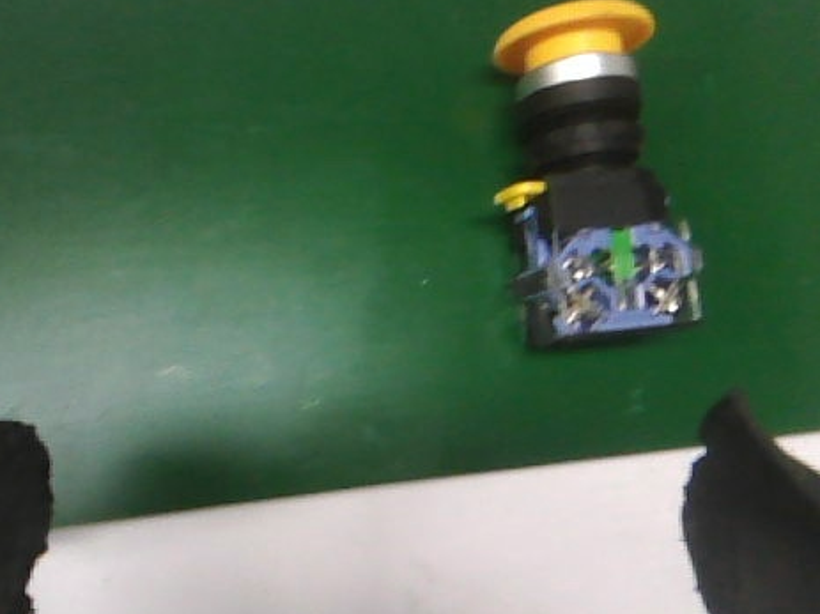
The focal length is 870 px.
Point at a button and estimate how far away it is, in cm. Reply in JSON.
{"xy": [594, 193], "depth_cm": 21.2}
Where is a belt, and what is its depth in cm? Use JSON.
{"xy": [169, 167], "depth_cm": 21.7}
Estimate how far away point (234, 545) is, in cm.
24.9
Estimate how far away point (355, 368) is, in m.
0.215
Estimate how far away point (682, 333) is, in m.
0.232
